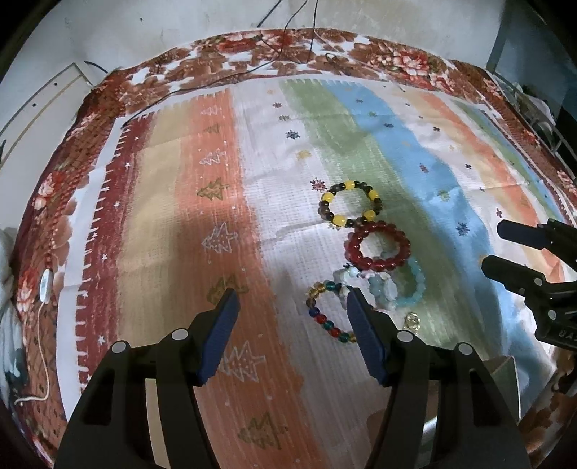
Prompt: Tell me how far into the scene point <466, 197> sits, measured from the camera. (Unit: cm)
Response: Roughly 27.9 cm.

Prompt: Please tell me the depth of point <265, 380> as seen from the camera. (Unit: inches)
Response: Roughly 6.4 in.

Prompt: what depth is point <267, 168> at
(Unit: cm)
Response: Roughly 28.9 cm.

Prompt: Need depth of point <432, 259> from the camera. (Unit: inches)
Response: Roughly 9.1 in.

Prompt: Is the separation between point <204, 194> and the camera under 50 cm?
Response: Yes.

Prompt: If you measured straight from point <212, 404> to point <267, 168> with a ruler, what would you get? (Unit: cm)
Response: Roughly 28.3 cm.

